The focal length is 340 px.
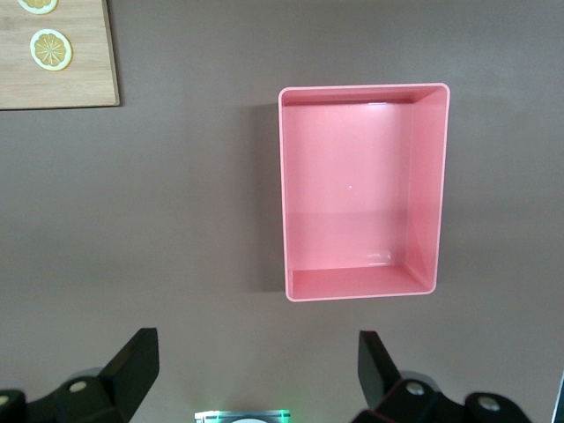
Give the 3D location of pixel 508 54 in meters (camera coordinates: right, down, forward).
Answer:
(0.372, -0.263, 0.558)

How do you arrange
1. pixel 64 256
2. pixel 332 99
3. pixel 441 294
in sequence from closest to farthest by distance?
1. pixel 332 99
2. pixel 64 256
3. pixel 441 294

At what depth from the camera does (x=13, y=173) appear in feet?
1.866

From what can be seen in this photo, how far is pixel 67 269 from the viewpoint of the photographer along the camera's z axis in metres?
0.612

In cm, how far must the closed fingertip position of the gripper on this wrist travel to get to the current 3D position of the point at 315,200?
45.0

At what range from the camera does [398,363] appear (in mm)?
686

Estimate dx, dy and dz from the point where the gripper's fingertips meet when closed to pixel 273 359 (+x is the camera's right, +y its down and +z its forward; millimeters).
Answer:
(-10, 232, 509)

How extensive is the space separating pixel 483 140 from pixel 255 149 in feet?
1.302

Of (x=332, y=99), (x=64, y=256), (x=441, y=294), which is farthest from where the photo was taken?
(x=441, y=294)

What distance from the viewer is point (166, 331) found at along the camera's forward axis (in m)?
0.649

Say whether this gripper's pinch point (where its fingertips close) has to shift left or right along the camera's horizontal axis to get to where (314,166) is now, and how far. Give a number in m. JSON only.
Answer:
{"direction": "right", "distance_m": 0.062}

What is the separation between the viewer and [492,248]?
2.089ft

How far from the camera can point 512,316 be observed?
0.672 meters

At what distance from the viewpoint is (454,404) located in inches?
4.11

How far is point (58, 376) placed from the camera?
0.661 m

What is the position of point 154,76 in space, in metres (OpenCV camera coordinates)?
(-0.208, -0.220, 0.545)

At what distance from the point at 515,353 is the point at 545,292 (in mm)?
142

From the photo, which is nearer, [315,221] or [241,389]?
[315,221]

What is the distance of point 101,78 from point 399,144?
1.628ft

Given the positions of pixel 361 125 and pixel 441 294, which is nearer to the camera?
pixel 361 125

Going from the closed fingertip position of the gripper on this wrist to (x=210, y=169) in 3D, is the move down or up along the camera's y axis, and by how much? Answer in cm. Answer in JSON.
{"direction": "up", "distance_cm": 13.4}

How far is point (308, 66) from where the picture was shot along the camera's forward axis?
1.810ft

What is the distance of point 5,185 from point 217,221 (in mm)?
361

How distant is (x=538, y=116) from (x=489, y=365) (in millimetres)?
494

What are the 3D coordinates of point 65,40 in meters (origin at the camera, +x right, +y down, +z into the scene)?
(-0.333, -0.263, 0.514)

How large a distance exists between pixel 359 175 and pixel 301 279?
0.682 feet

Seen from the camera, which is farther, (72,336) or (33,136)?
(72,336)
